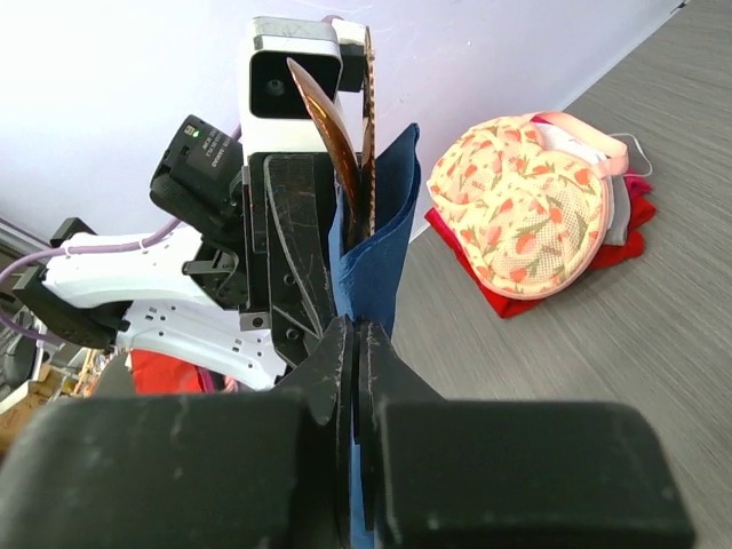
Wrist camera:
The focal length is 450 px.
The straight-line distance between the spoon located at 321,114 and the napkin located at 383,229 is 0.040 metres.
The z-distance from the camera to the surface at 380,248 is 0.137 metres.
The depth of the napkin located at 383,229 is 0.139 metres.
The spoon located at 321,114 is at a depth of 0.138 metres.
The 3D distance between the surface at 638,185 and the surface at 504,381 comes to 0.270 metres.
Relative to the surface at 424,525, the surface at 504,381 is further back by 0.485 metres.
Judging by eye, the surface at 620,65 is 0.655 metres from the camera.
Along the depth axis, the surface at 148,230 lies beyond the surface at 638,185 by 0.245 metres.
